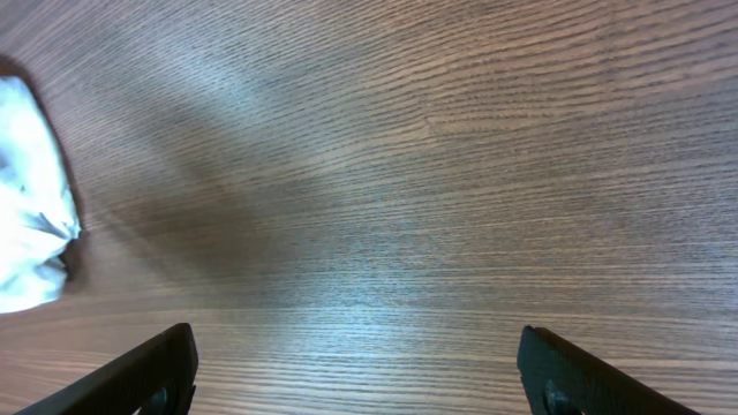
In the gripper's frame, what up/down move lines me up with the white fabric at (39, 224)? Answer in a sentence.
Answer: The gripper's vertical error to the white fabric at (39, 224), expressed in its own frame, is 7.9 centimetres down.
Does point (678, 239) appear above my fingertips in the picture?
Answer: Yes.
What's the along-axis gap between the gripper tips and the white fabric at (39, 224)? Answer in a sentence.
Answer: The along-axis distance from the fingertips to the white fabric at (39, 224) works out to 21.7 centimetres.
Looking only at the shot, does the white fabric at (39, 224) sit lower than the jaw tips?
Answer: No.
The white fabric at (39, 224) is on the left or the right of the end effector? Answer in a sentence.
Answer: Compared with the jaws, the white fabric at (39, 224) is off to the left.
